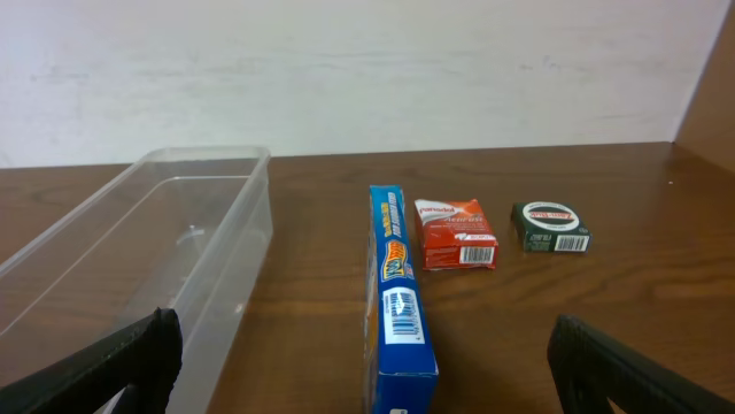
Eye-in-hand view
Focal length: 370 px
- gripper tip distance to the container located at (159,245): 372 millimetres
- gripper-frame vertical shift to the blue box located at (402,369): down by 59 millimetres
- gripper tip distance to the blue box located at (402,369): 76 millimetres
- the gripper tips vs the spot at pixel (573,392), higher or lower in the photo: higher
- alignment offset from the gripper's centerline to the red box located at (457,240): right by 87 millimetres and down by 105 millimetres
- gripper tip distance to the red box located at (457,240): 272 millimetres
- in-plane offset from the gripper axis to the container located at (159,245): left by 221 millimetres and down by 132 millimetres
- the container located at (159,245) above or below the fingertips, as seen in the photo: above
